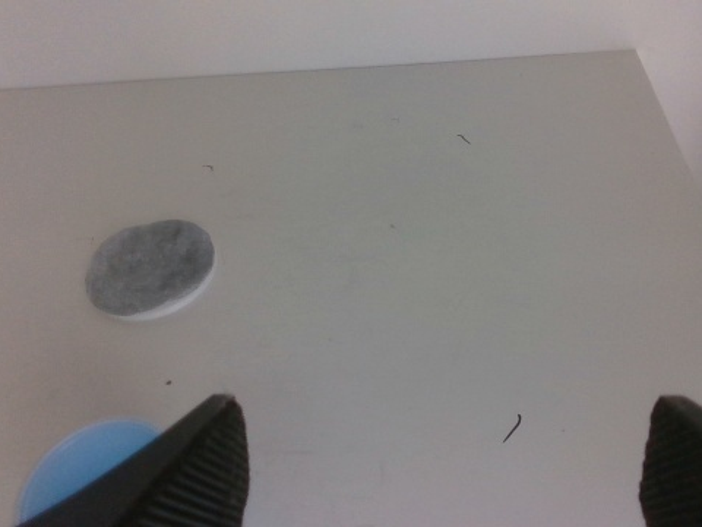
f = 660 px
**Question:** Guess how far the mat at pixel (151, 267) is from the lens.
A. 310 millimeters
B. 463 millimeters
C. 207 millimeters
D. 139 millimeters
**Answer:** B.

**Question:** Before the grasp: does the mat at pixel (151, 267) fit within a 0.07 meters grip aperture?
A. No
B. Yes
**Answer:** A.

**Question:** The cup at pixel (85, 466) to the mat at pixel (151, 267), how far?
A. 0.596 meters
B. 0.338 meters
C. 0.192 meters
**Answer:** C.

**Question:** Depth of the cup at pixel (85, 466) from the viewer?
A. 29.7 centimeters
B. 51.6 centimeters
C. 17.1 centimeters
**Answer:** A.

